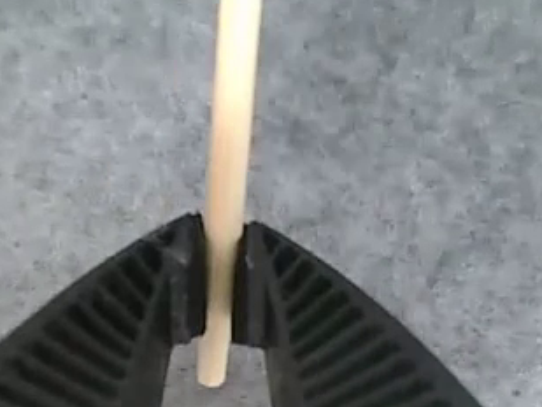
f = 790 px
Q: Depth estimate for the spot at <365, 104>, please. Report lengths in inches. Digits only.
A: 5.9
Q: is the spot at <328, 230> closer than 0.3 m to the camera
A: Yep.
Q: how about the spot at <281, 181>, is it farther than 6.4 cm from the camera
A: Yep.
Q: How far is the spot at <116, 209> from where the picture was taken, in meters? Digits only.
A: 0.150
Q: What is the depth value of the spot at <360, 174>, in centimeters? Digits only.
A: 15.5
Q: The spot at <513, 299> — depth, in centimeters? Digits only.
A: 17.3
